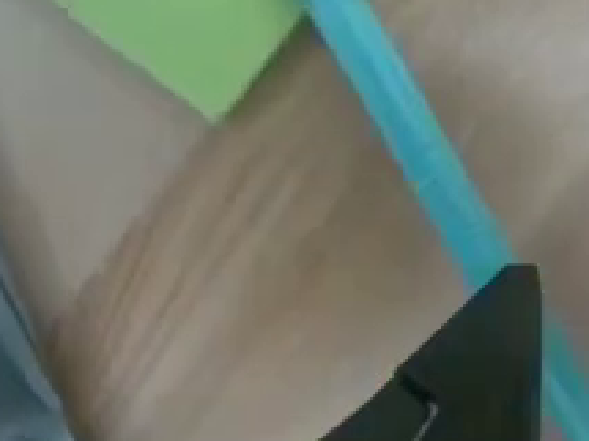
At what distance from the camera does the shaft @ <450, 201> appear?
(A) 28 millimeters
(B) 58 millimeters
(C) 14 millimeters
(D) 117 millimeters
-> (D) 117 millimeters
i need the depth for pixel <220, 365>
(A) 71 millimeters
(B) 406 millimeters
(C) 228 millimeters
(D) 127 millimeters
-> (D) 127 millimeters
How far does the camera sit from the light-blue pencil @ <371, 61>?
(A) 111 millimeters
(B) 196 millimeters
(C) 346 millimeters
-> (A) 111 millimeters
How far off is the light-blue pencil @ <371, 61> from pixel <256, 143>?
(A) 34 millimeters
(B) 19 millimeters
(C) 58 millimeters
-> (B) 19 millimeters
What's the distance from my viewpoint to pixel <165, 387>?
(A) 128 millimeters
(B) 69 millimeters
-> (A) 128 millimeters
What's the camera depth reading for pixel <75, 395>?
(A) 128 millimeters
(B) 61 millimeters
-> (A) 128 millimeters
